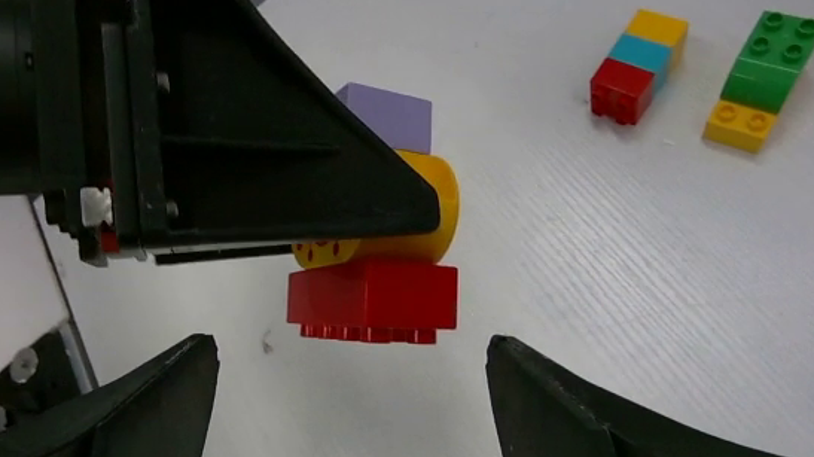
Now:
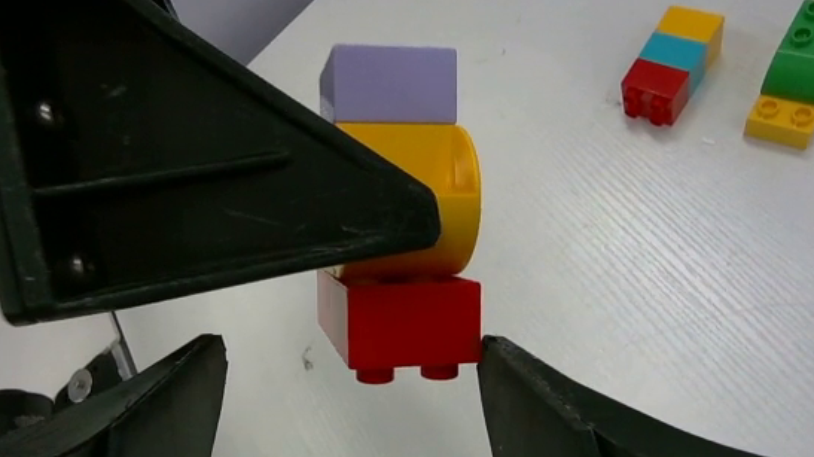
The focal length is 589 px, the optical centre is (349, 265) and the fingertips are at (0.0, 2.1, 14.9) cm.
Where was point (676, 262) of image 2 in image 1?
[635, 257]
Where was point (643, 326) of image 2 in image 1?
[602, 318]
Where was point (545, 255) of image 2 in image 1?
[510, 246]
